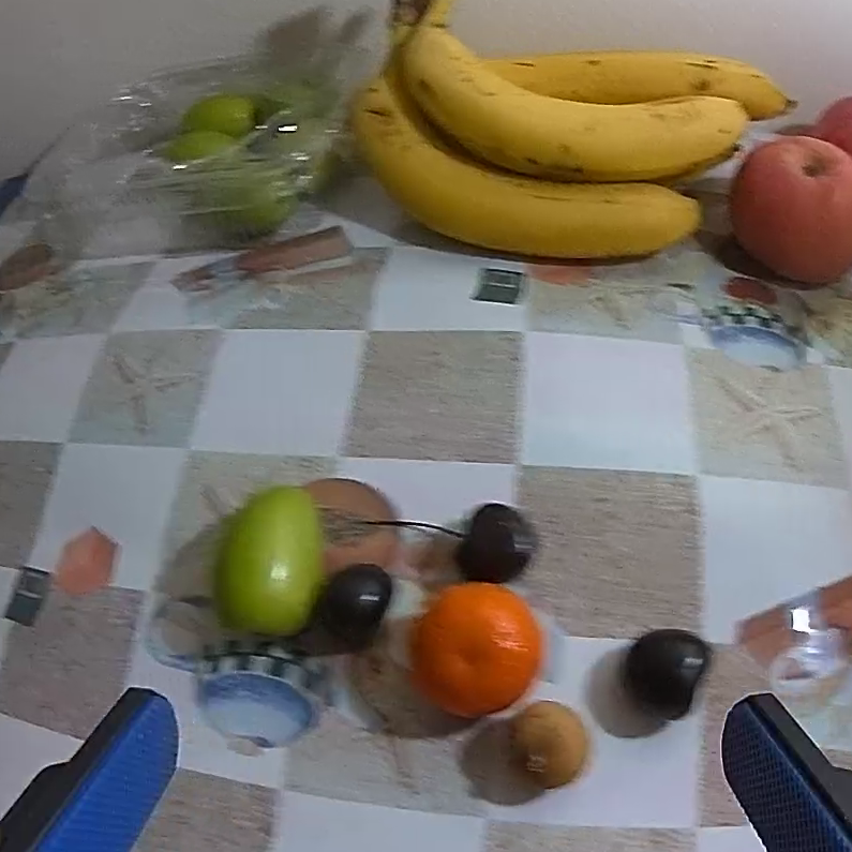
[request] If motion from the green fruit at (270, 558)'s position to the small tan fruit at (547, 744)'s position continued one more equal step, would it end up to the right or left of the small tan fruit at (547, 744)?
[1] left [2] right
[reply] 2
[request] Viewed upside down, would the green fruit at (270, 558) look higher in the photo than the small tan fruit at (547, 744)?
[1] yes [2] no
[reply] 2
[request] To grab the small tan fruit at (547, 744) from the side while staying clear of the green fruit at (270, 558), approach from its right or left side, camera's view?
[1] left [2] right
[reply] 2
